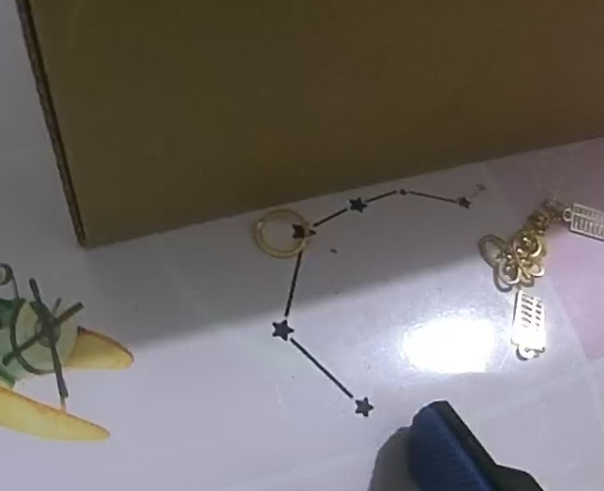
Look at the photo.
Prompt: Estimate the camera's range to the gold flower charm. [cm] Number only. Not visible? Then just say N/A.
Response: 15.6

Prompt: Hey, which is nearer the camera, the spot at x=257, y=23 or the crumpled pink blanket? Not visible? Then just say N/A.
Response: N/A

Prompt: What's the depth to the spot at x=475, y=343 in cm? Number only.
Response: 13.8

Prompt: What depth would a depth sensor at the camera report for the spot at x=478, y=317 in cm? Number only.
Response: 14.2

